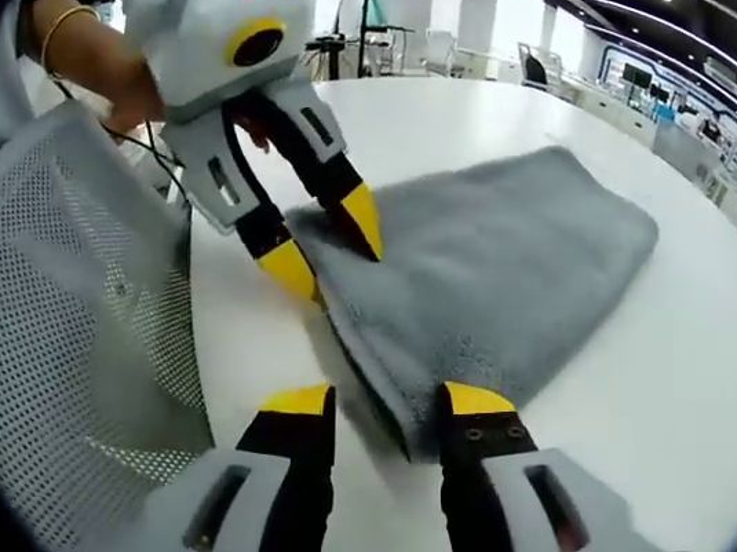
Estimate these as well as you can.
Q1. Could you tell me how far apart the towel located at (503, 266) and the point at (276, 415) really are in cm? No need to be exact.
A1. 15 centimetres

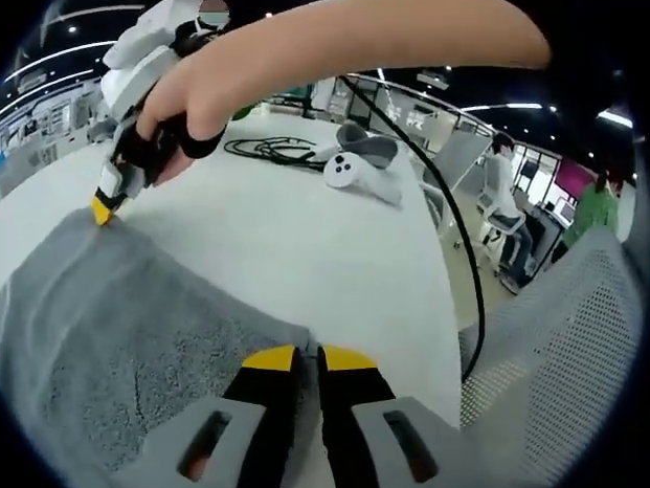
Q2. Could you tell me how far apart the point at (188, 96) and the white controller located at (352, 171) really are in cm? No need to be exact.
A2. 27 centimetres

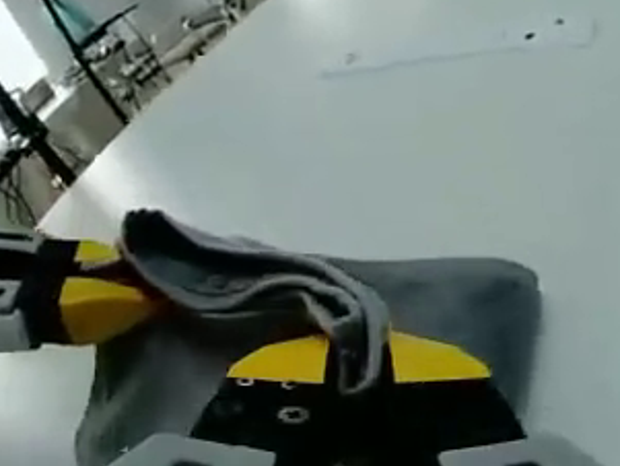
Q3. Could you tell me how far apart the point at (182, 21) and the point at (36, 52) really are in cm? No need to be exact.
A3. 216 centimetres

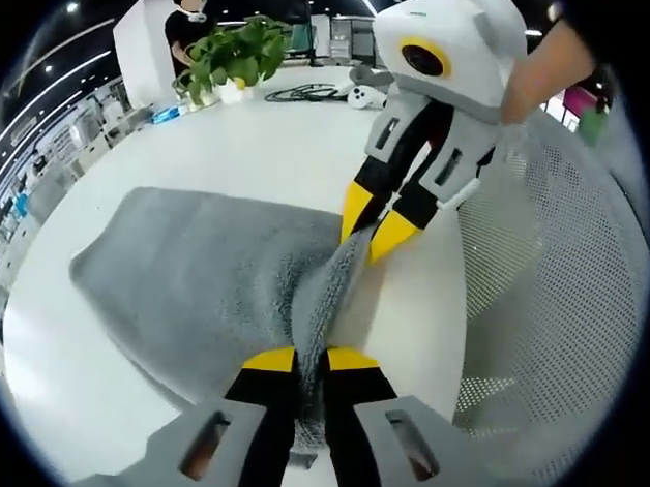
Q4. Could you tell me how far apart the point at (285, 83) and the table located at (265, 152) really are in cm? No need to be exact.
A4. 68 centimetres

